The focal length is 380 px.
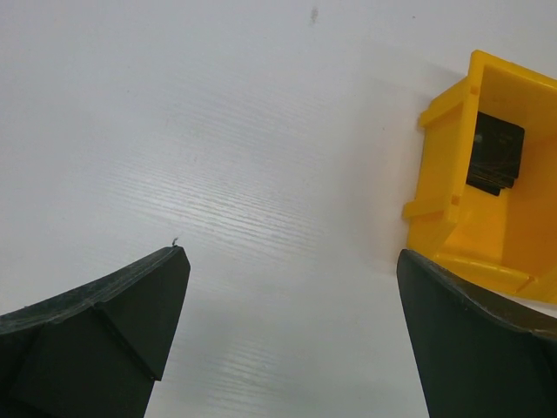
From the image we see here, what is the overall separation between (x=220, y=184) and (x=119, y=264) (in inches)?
3.93

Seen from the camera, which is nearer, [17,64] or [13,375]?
[13,375]

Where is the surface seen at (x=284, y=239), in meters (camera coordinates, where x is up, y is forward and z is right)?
(-0.026, 0.321, 0.005)

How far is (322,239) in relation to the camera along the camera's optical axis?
32.6cm

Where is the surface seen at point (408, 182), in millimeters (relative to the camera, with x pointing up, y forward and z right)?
(25, 346, 122)

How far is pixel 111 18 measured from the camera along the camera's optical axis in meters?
0.324

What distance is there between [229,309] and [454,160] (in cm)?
21.0

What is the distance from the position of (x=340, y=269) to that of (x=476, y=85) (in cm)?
18.2

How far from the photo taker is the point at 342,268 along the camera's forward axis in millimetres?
325

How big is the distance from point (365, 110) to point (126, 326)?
11.88 inches

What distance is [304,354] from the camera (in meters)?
0.310

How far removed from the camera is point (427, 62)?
0.366 m

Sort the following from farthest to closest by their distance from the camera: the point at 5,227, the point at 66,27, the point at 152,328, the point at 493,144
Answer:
the point at 493,144 → the point at 66,27 → the point at 5,227 → the point at 152,328

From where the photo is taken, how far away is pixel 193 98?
325 millimetres

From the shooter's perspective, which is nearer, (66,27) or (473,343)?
(473,343)

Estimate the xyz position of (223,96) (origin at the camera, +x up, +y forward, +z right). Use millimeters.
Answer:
(97, 329, -47)

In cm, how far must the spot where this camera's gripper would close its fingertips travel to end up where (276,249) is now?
17.0

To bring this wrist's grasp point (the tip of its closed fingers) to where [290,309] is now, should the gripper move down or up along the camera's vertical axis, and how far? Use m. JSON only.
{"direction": "down", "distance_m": 0.065}

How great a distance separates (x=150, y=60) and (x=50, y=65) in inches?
3.02

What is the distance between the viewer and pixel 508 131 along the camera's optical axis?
35.3 cm

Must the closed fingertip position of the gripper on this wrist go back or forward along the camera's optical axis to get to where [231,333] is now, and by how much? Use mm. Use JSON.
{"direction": "forward", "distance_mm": 155}

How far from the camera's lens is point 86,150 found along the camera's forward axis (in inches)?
12.07

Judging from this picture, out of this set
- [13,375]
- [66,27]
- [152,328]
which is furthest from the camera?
[66,27]

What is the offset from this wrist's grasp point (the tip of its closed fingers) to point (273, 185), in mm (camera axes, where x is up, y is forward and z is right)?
(39, 176, -9)

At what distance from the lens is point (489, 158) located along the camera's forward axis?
0.348m

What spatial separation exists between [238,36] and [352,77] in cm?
10.9

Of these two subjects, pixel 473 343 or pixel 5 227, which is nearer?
pixel 473 343
